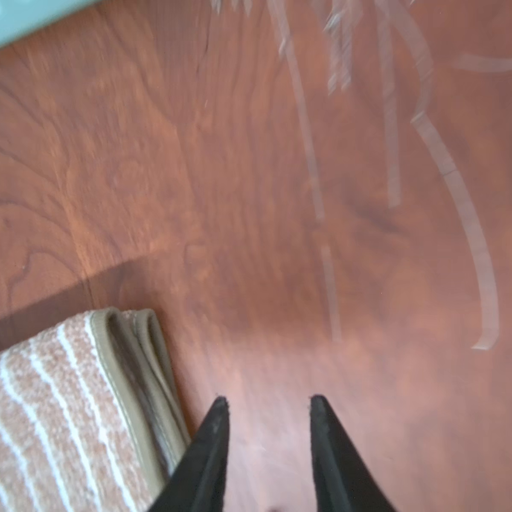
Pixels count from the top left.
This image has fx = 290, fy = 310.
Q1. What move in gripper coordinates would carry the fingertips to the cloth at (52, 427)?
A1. Move 11.1 cm left, 4.7 cm down and 2.7 cm forward.

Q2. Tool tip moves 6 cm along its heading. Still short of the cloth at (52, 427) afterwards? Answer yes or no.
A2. no

